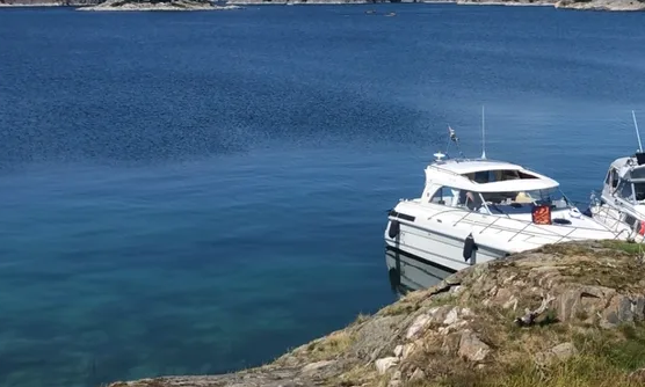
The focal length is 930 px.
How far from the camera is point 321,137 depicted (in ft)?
156

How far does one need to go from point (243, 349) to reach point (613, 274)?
1029 centimetres

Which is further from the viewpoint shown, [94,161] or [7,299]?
[94,161]

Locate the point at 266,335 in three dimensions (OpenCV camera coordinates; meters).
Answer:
(-1.28, 3.32, 22.10)

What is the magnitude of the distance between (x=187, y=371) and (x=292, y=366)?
19.8 ft

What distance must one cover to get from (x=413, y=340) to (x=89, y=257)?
1722 cm

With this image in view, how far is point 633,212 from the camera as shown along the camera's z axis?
25.7m

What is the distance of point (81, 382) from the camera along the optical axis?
1956 centimetres

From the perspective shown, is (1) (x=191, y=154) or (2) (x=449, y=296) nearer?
(2) (x=449, y=296)

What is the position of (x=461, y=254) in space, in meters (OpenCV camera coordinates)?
(4.01, 1.76, 26.69)

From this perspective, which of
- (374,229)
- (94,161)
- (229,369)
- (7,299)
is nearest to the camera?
(229,369)

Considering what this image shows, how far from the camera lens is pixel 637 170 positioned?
2659cm

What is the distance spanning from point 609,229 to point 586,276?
13082 millimetres

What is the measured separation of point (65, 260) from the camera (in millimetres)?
27602

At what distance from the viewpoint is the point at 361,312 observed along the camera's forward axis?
78.3 feet

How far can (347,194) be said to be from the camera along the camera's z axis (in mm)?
35763

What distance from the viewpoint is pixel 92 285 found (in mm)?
25312

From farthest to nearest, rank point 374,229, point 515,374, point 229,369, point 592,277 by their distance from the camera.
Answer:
1. point 374,229
2. point 229,369
3. point 592,277
4. point 515,374

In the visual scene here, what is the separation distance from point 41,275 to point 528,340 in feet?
58.4

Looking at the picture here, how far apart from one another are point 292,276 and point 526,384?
1683cm

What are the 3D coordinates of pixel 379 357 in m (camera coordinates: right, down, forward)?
(0.78, 2.23, 12.63)

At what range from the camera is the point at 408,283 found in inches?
1051

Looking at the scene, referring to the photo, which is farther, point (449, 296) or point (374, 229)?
point (374, 229)
